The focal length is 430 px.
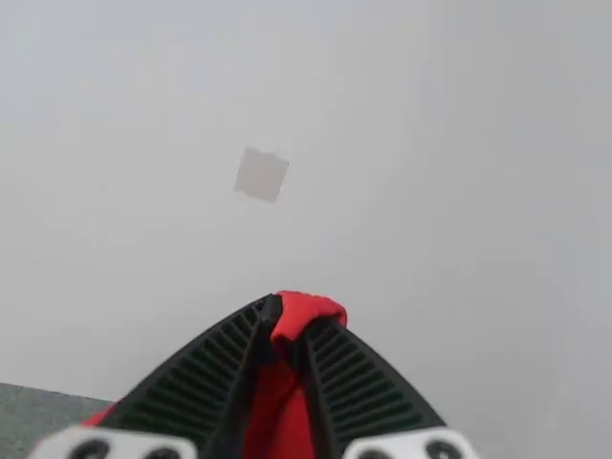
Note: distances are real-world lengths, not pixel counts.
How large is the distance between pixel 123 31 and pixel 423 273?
0.493m

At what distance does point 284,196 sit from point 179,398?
49.2 cm

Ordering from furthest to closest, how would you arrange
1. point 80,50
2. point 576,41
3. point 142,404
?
point 576,41
point 80,50
point 142,404

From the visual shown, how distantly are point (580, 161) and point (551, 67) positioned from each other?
0.450 feet

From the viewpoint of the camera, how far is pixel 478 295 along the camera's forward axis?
0.637m

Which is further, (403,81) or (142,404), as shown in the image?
(403,81)

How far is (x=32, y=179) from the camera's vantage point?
534 mm

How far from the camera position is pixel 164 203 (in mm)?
558

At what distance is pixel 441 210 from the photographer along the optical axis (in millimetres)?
600

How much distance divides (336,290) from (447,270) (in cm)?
16.3

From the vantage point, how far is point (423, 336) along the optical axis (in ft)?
2.109

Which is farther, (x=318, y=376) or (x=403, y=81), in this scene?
(x=403, y=81)

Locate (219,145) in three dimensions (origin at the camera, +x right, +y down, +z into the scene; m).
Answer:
(-0.122, -0.107, 0.547)

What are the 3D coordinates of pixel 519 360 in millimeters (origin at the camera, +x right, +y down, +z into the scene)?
(317, 203, 671)

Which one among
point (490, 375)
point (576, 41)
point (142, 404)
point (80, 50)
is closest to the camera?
point (142, 404)

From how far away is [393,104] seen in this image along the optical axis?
55.7cm

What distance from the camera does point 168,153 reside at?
54.3cm

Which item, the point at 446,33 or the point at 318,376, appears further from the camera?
the point at 446,33

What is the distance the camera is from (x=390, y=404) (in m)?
0.087

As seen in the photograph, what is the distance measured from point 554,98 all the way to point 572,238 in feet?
0.669

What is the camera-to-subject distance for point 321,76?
0.538 m

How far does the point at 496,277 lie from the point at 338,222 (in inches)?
9.88

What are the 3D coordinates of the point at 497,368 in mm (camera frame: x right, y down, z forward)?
(282, 214, 670)
